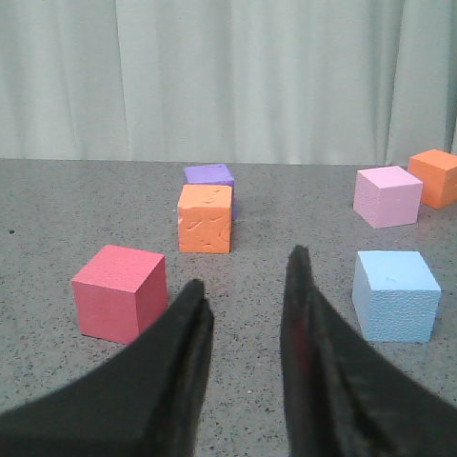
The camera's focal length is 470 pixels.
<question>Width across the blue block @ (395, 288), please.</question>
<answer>8.6 centimeters.</answer>
